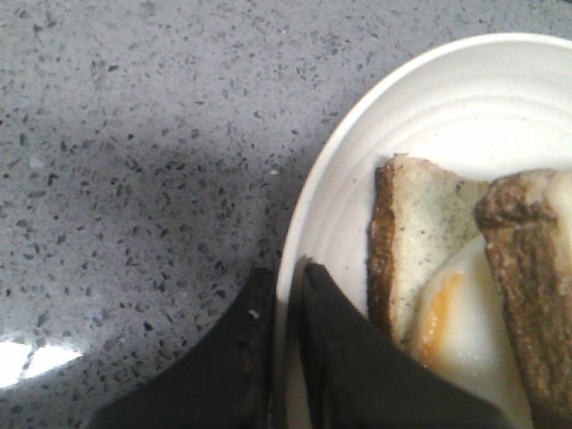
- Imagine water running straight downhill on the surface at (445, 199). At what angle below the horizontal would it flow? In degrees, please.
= 7
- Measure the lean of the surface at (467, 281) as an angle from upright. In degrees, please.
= 72
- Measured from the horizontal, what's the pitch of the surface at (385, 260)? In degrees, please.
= 87
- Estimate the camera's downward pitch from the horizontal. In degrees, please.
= 72
